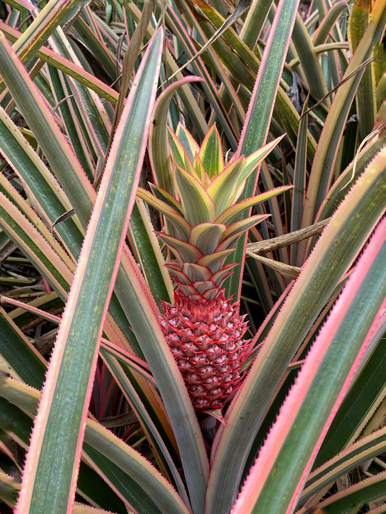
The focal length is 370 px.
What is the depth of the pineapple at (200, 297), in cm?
48.2
